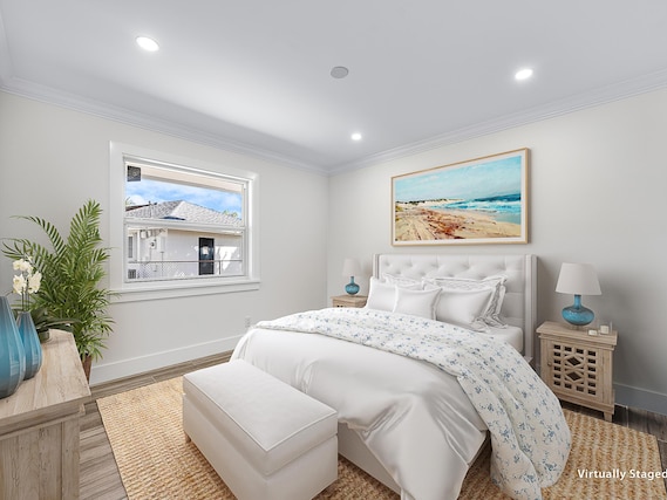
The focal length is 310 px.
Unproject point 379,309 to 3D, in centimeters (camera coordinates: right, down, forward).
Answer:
(46, 61, 317)

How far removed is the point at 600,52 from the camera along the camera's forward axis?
2.14 meters

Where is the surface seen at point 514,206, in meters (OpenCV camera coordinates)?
(1.79, -0.43, 3.13)

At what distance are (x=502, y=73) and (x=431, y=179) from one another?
4.74 feet

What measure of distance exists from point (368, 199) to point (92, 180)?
10.3ft

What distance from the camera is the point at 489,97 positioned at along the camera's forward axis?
2751mm

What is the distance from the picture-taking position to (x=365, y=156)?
4.35 m

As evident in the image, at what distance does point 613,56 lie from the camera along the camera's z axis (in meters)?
2.19

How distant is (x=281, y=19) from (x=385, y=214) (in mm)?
2754

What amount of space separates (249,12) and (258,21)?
8cm

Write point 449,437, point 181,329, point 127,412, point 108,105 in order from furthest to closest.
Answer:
point 181,329 > point 108,105 > point 127,412 > point 449,437

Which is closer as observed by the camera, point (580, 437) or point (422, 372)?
point (422, 372)

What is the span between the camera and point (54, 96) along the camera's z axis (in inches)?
102

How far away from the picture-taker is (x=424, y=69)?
2340 mm

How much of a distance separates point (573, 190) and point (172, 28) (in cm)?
337

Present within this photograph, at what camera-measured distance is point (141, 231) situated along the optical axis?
3.22m

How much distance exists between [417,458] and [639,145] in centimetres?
294

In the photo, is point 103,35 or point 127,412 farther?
point 127,412

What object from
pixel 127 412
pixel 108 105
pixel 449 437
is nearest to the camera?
pixel 449 437

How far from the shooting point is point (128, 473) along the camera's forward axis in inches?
68.1

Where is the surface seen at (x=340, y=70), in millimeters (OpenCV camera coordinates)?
(51, -1342, 2329)

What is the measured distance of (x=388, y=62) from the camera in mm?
2249

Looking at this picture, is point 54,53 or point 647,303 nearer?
point 54,53
